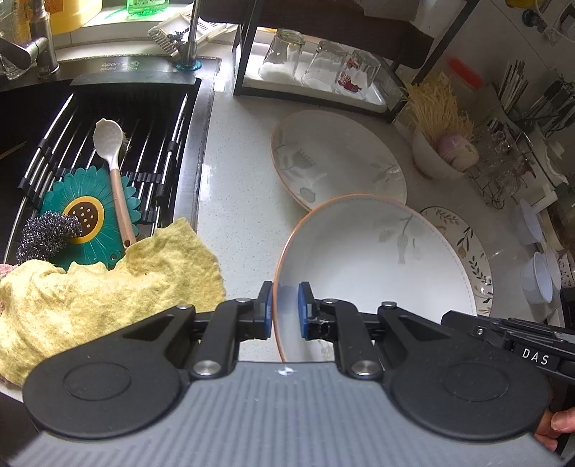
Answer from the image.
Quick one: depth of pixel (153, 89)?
0.345 metres.
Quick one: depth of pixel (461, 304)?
0.191 metres.
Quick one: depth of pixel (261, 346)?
0.213 metres.
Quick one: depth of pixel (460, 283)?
0.198 metres.
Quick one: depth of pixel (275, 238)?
0.278 metres.
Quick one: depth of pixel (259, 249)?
0.268 metres.
